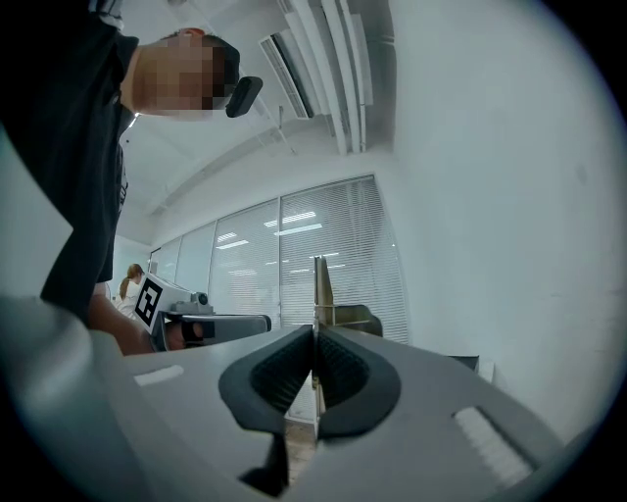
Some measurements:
Input: I need the depth offset of point x=320, y=189 relative to point x=342, y=237, please.
[A] 3.0 feet
[B] 0.3 feet
[C] 0.7 feet
[D] 1.4 feet
Output: C
Input: Checking: how far is point x=398, y=269 from my camera right now?
[A] 15.0 feet
[B] 3.6 feet
[C] 9.3 feet
[D] 5.8 feet
Output: B
Input: What's the z-distance of point x=287, y=246 from the camera?
[A] 6.8 feet
[B] 4.8 feet
Output: B
Input: In three-dimensional space, how far apart are point x=185, y=192 and point x=398, y=269?
[A] 4.6 feet
[B] 8.1 feet
[C] 2.6 feet
[D] 14.2 feet
Output: D
Input: Tell me the distance between the camera and point x=265, y=276.
[A] 1.3 feet
[B] 2.5 feet
[C] 4.8 feet
Output: C
Input: Let me know the depth of point x=381, y=211.
[A] 4.1 feet
[B] 23.9 feet
[C] 13.3 feet
[D] 7.4 feet
Output: A
Input: Next, the distance between point x=287, y=246 and point x=320, y=189.
[A] 2.3 feet
[B] 5.6 feet
[C] 1.5 feet
[D] 3.6 feet
Output: A
